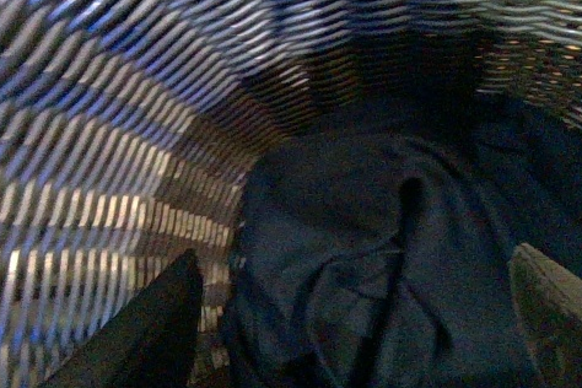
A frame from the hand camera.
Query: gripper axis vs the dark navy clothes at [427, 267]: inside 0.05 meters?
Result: no
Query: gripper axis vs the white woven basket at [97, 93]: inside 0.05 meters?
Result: no
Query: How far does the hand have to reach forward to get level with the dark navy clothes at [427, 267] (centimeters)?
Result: 10.2 centimeters
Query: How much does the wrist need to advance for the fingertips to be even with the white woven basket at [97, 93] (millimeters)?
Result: 109 millimeters
